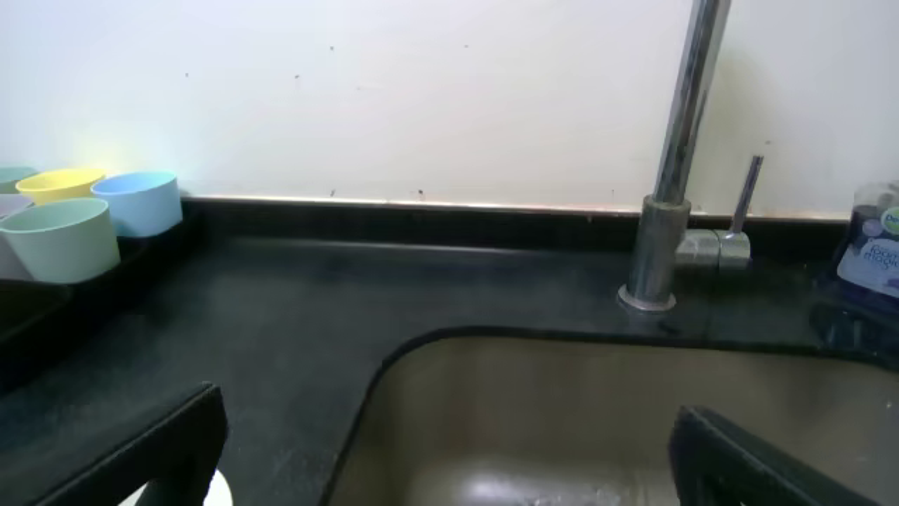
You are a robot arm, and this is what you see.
**Question:** Which side of the cup needs a block so the faucet can't slide sideways into it, left or right, from the camera's view?
**Answer:** Right

**Question:** Would pulling the cup to the right bring it closer to the centre of the photo?
**Answer:** Yes

**Question:** Taking rightward in the camera view as positive, is the sideways position of the faucet minus that of the gripper negative or positive?
**Answer:** Positive

